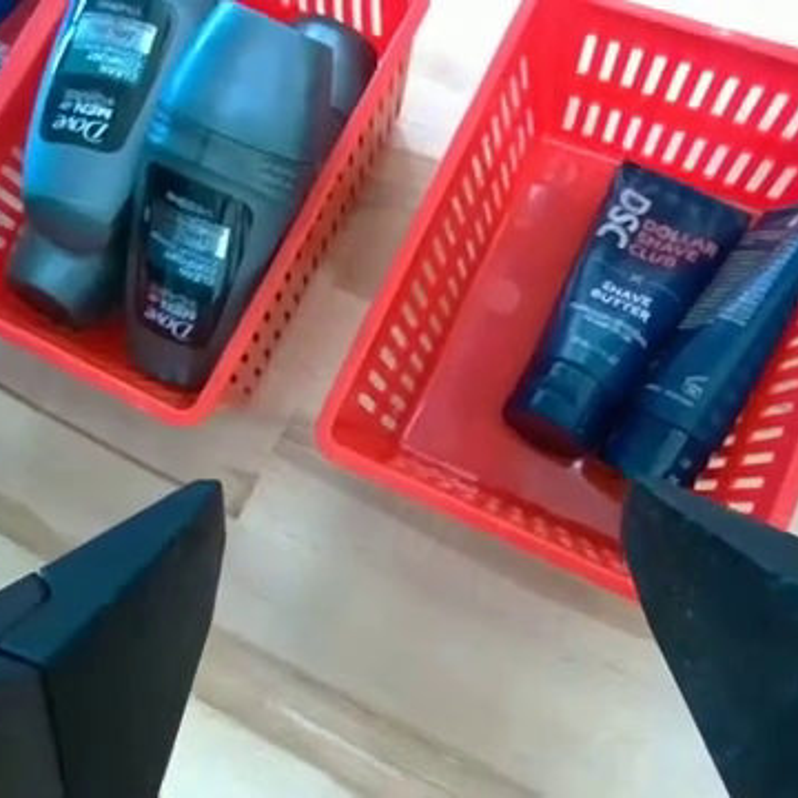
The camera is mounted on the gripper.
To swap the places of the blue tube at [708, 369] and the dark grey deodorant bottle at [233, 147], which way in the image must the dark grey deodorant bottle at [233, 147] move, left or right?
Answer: right
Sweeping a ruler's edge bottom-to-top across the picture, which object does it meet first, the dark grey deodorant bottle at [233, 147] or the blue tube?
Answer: the blue tube
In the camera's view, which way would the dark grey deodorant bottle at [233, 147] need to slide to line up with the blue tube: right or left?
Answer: right
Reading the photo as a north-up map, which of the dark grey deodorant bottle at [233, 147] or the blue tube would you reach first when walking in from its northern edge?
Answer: the dark grey deodorant bottle
